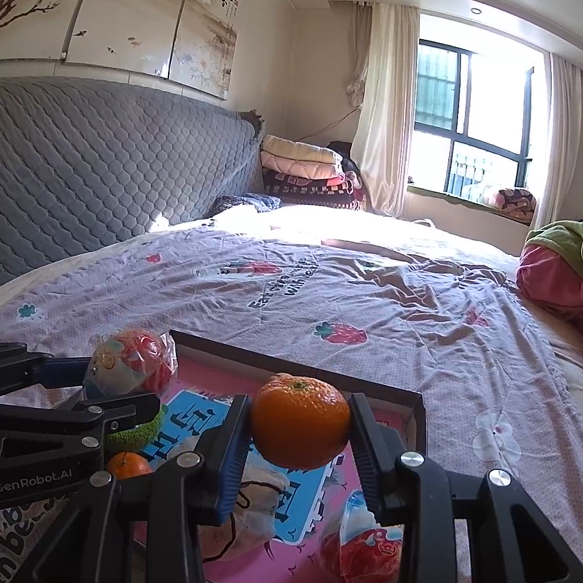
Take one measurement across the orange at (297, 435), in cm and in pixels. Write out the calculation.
Physical size ≈ 3.6 cm
Edges: (292, 470), (306, 376)
Size in the image = √((306 − 292)² + (470 − 376)²) = 95 px
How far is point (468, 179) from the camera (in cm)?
278.1
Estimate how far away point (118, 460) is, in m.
0.174
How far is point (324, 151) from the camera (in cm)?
167.5
